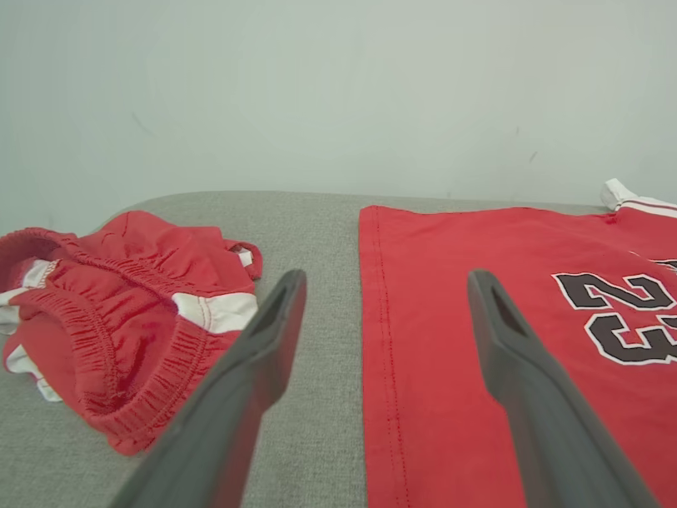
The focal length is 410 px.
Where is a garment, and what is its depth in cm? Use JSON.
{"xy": [121, 302], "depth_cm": 22.5}
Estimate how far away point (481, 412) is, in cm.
20.5
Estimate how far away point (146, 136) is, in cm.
58.0
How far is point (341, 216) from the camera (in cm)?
38.9
